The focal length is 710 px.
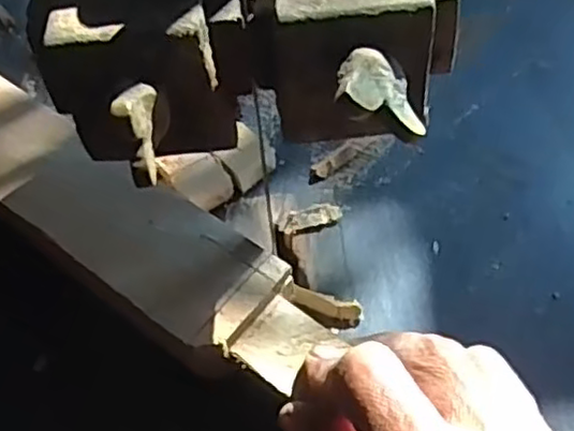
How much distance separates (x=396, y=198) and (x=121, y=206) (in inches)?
5.00

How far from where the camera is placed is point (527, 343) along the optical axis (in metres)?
0.29

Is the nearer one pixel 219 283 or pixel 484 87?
pixel 219 283

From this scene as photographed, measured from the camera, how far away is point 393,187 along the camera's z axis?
0.34 meters

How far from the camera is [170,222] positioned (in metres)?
0.30

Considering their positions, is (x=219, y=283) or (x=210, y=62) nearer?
(x=210, y=62)

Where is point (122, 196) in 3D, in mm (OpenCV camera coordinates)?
(-71, -8, 307)

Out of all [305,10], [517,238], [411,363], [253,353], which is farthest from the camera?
[517,238]

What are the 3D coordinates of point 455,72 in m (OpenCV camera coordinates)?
(0.089, -0.076, 0.378)

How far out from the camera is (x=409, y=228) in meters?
0.33

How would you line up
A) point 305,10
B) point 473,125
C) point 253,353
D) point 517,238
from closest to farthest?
1. point 305,10
2. point 253,353
3. point 517,238
4. point 473,125

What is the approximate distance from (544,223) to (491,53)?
11.2cm

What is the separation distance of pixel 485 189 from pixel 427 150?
1.35 inches

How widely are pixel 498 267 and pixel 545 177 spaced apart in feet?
0.19

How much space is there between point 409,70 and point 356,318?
0.15 meters

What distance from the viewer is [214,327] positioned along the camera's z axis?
0.27 metres

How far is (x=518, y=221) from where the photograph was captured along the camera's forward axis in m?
0.33

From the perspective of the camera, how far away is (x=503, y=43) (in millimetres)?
394

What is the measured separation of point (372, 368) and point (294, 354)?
0.06 metres

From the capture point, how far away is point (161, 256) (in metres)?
0.29

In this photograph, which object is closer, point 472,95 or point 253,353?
point 253,353

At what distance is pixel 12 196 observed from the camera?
0.31 meters

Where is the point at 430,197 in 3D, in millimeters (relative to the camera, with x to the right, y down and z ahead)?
(67, -8, 336)
